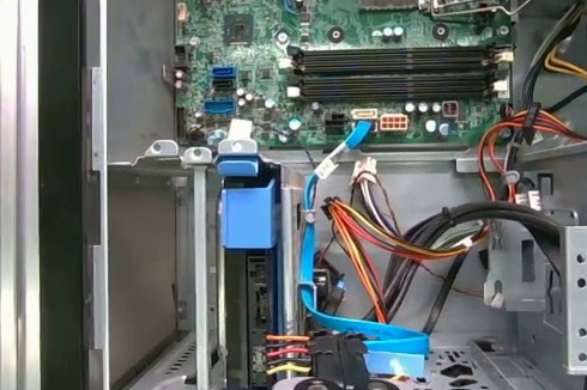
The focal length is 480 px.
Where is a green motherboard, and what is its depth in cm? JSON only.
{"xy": [307, 34], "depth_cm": 34.5}
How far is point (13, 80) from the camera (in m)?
0.381
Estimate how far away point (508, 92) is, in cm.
33.4
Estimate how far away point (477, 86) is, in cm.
33.0
